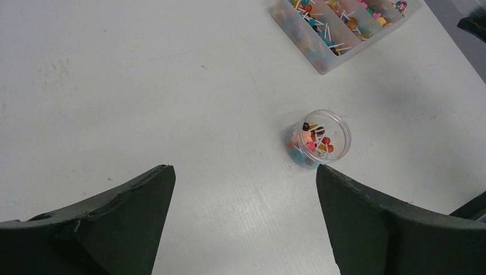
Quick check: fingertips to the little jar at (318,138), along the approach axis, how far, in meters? 0.176 meters
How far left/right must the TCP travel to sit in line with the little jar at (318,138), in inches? 4.5 inches to the right
